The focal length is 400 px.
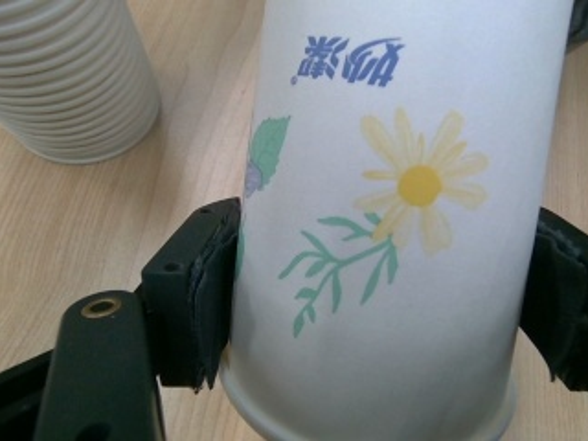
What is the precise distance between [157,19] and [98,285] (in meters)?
0.155

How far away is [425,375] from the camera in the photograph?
6.5 cm

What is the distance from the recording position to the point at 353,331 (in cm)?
6.5

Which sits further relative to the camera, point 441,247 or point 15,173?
point 15,173

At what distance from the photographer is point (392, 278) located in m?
0.063

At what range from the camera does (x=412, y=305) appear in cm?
6.3

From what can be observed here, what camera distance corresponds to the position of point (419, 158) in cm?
6.0

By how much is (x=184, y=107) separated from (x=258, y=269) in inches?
6.55

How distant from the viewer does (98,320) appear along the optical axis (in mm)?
64

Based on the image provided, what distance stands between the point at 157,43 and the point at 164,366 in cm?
20.8

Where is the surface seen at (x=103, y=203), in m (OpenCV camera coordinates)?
(-0.089, -0.008, 0.195)

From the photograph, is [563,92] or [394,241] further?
[563,92]

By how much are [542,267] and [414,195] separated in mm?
34

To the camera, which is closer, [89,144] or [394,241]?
[394,241]

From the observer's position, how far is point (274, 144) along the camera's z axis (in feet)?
0.228

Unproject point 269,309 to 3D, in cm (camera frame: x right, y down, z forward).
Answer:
(-0.4, 1.6, 7.3)

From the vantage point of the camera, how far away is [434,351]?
65 mm

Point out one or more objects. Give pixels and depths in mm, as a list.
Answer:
- paper cup (397, 221): 62 mm
